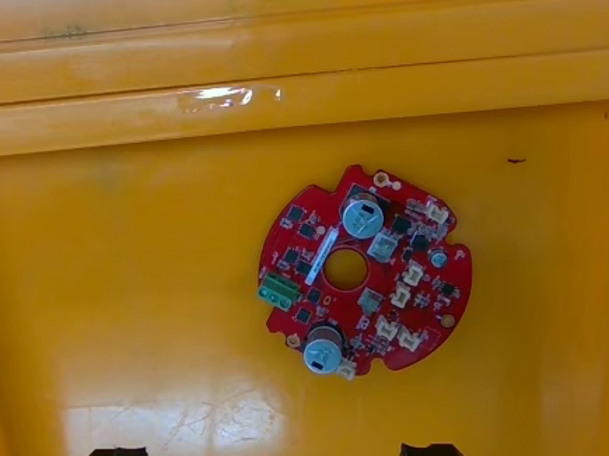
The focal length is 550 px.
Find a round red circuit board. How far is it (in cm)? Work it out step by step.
Location: (410, 291)
Edges: (315, 369), (411, 185)
Apparent size = √((411 − 315)² + (369 − 185)²) = 208 px
Actual size ≈ 8.8 cm
Distance = focal length × actual size / apparent size = 550 × 8.8 / 208 = 23.3 cm
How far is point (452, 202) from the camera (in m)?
0.24
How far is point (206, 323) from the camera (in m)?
0.26
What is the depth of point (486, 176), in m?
0.24
